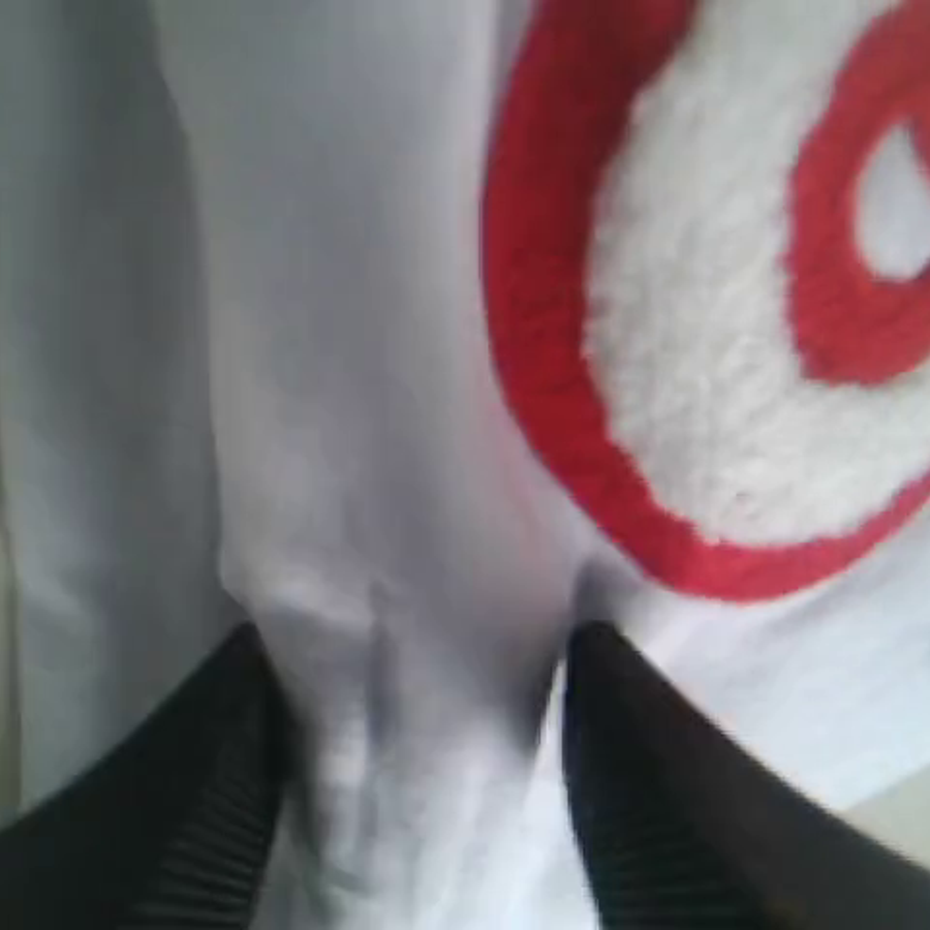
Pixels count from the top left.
end effector line-up move for the shirt at (349, 390):
left 0.8 cm and up 3.9 cm
the shirt at (349, 390) depth:
10.4 cm
